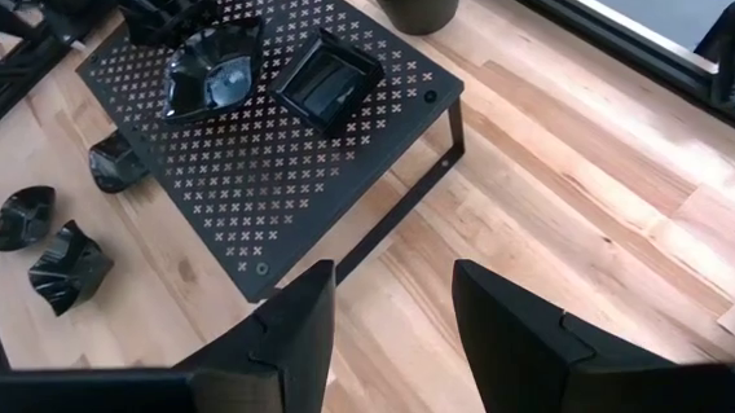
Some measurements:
### Depth estimate for point [690, 359], please. Reply in plain English.
The camera's distance to point [690, 359] comes out to 328 millimetres.

### Depth estimate for point [43, 93], please. Reply in plain English.
The camera's distance to point [43, 93] comes out to 631 millimetres.

### Depth estimate for point [240, 210], please. Reply in plain English.
The camera's distance to point [240, 210] comes out to 315 millimetres.

### Depth estimate for point [445, 58], please. Reply in plain English.
The camera's distance to point [445, 58] comes out to 460 millimetres.

### Depth estimate for point [427, 346], please. Reply in plain English.
The camera's distance to point [427, 346] comes out to 383 millimetres.

### Depth estimate for point [373, 36], please. Reply in plain English.
The camera's distance to point [373, 36] comes out to 327 millimetres.

